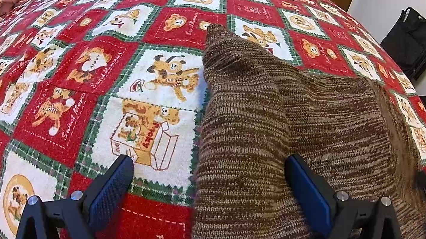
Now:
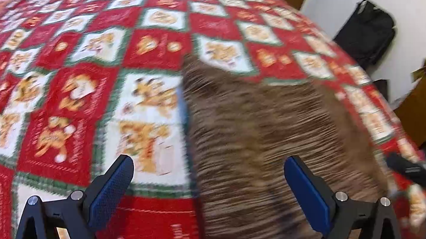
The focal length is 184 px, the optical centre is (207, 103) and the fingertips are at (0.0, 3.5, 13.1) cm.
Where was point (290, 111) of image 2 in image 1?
[337, 111]
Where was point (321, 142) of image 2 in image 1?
[370, 156]
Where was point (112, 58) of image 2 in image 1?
[134, 33]
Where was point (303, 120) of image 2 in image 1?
[351, 125]
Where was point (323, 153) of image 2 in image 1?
[372, 171]
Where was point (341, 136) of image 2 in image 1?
[393, 151]
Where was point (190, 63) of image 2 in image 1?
[218, 34]
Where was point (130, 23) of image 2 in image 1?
[161, 1]
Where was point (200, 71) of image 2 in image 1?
[229, 43]
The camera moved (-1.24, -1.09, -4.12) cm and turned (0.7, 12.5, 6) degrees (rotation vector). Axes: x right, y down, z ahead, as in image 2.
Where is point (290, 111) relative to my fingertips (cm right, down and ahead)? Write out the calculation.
Same point in image 1: (337, 111)
Lens distortion: too large to triangulate
Depth by eye ≈ 18.0 cm
Right of the camera ≈ 8.7 cm
Down from the camera ≈ 0.8 cm
Offset = (right, down, depth) − fingertips = (8.7, 0.8, 18.0) − (0.0, 3.5, 13.1) = (8.7, -2.7, 4.9) cm
Would closing now pinch that exact spot? no
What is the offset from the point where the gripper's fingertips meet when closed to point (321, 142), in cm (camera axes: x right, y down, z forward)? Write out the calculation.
Same point in image 1: (370, 156)
Lens distortion: too large to triangulate
Depth by eye ≈ 15.8 cm
Right of the camera ≈ 11.6 cm
Down from the camera ≈ 4.0 cm
Offset = (right, down, depth) − fingertips = (11.6, 4.0, 15.8) − (0.0, 3.5, 13.1) = (11.6, 0.5, 2.7) cm
Would closing now pinch that exact spot? no
